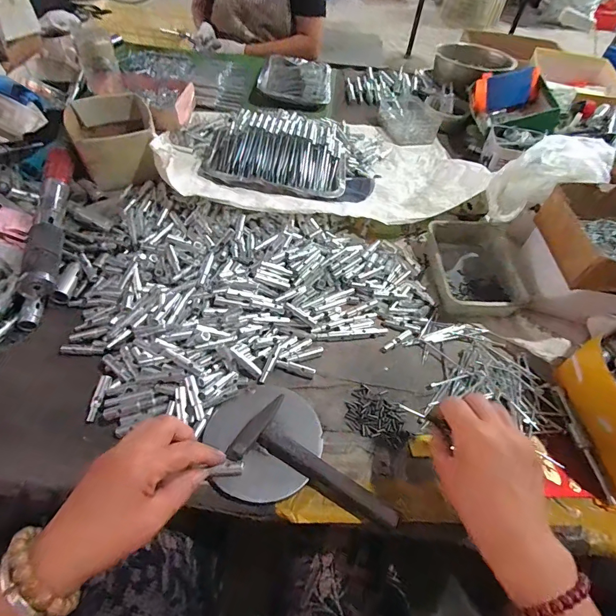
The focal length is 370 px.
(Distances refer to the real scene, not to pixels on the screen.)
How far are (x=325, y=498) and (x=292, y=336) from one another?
203 millimetres

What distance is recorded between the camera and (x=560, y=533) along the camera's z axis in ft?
1.246

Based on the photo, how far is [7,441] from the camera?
406mm

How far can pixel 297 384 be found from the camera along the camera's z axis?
0.469m

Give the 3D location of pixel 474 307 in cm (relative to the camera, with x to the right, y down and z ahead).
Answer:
(24.7, -0.1, 55.5)

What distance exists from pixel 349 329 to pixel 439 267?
0.176 m

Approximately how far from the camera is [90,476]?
1.076 feet

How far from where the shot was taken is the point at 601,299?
0.543 metres

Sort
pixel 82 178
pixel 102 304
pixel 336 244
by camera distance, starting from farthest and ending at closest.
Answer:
pixel 82 178
pixel 336 244
pixel 102 304

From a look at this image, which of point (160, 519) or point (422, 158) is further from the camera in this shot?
point (422, 158)

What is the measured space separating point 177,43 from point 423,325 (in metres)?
1.557

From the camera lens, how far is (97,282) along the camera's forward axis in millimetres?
543

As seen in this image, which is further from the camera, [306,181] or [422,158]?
[422,158]

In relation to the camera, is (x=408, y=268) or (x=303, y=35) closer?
(x=408, y=268)

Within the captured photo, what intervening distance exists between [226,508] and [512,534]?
259 mm

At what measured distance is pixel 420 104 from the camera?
1.010m

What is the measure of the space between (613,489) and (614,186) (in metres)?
0.412

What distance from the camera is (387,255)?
61.4cm

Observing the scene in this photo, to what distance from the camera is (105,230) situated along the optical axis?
1.932ft

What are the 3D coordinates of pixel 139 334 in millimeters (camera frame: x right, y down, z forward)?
(-208, 33, 461)

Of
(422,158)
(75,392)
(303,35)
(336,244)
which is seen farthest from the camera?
(303,35)

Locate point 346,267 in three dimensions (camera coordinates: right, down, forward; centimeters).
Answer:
(5.8, -6.1, 56.3)

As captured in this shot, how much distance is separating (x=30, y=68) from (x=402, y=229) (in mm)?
912
